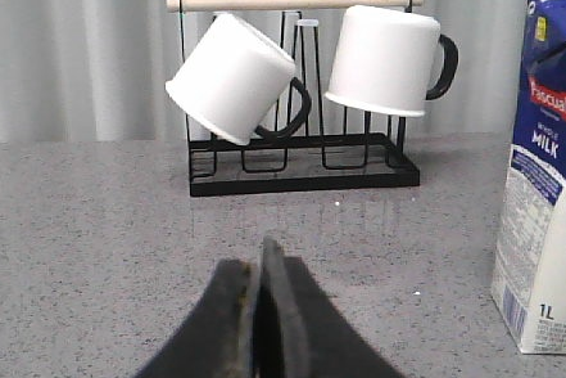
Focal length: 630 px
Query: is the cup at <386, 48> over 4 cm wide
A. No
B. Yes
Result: B
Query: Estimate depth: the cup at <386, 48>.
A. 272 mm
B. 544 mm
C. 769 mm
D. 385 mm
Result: B
